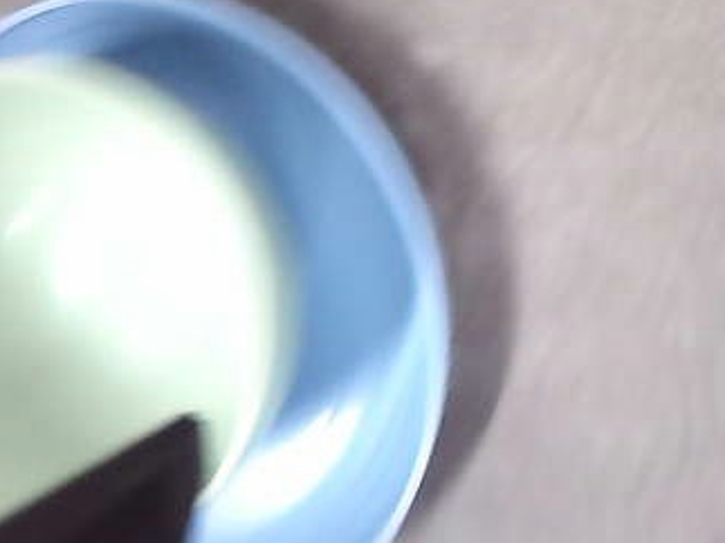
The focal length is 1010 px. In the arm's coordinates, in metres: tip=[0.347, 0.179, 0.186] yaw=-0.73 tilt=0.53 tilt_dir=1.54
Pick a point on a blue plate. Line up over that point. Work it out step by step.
Blue plate: pixel (306, 517)
Where the gripper would land: (718, 329)
Error right in the image ≈ -0.119 m
Error up in the image ≈ -0.059 m
Image right, in the arm's axes = (cos(yaw), sin(yaw)) = (cos(-0.73), sin(-0.73)) = (0.745, -0.667)
Image up, in the arm's axes = (-sin(yaw), cos(yaw)) = (0.667, 0.745)
Move = error right × image right + error up × image up = -0.119 × (0.745, -0.667) + (-0.059) × (0.667, 0.745) = (-0.128, 0.035) m
Target = tip + move = (0.347, 0.179) + (-0.128, 0.035) = (0.219, 0.214) m
Length of the move = √((-0.128)² + 0.035²) = 0.133 m
Lined up before the move (within 0.02 m)? 0.133 ≥ 0.02, so no
